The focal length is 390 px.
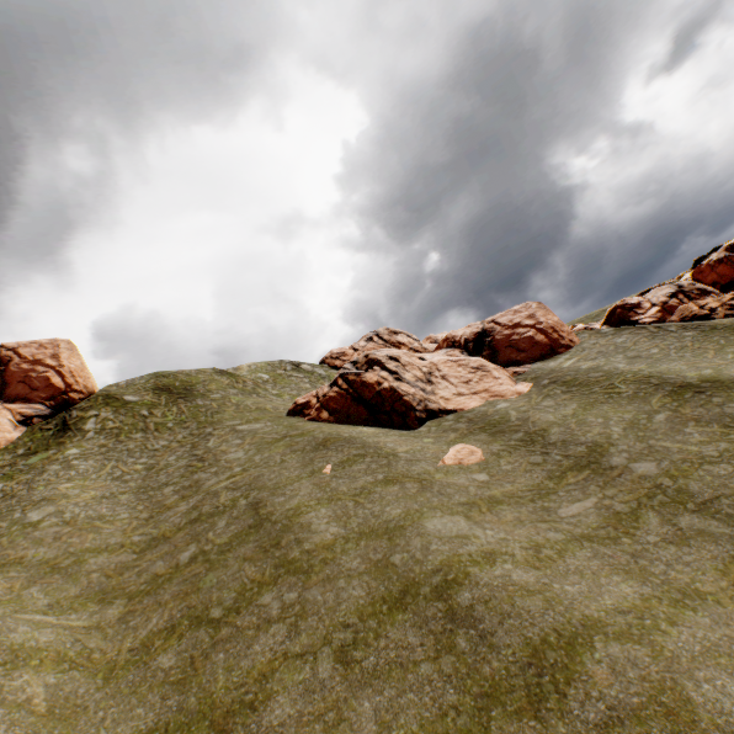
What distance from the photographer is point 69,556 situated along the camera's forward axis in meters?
17.7

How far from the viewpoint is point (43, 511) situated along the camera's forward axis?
851 inches

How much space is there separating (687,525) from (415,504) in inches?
361

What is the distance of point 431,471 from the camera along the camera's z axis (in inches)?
758

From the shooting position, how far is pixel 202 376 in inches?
1711

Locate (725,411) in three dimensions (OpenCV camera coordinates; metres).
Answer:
(15.93, 2.02, 17.09)

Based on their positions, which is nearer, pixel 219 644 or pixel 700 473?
pixel 219 644

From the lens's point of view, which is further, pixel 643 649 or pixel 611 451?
pixel 611 451

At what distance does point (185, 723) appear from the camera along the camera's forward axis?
9.81m

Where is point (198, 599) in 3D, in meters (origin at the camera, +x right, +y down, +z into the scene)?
(-5.79, 8.04, 13.80)

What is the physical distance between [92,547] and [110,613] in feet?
17.4

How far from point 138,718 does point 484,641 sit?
8979 mm

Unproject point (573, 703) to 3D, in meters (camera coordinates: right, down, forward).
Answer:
(4.26, 6.96, 8.06)

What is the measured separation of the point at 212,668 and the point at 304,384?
123ft

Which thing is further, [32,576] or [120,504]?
[120,504]

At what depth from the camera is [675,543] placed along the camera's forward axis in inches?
478

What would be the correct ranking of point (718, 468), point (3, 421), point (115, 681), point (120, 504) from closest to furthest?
point (115, 681) → point (718, 468) → point (120, 504) → point (3, 421)

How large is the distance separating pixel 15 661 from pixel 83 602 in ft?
10.8

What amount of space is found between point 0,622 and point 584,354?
112ft

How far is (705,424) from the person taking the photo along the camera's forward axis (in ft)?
55.3

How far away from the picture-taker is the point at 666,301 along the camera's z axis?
35923 millimetres

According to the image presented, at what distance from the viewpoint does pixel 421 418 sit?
27.2 metres

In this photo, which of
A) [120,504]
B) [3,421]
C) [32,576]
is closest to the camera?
[32,576]
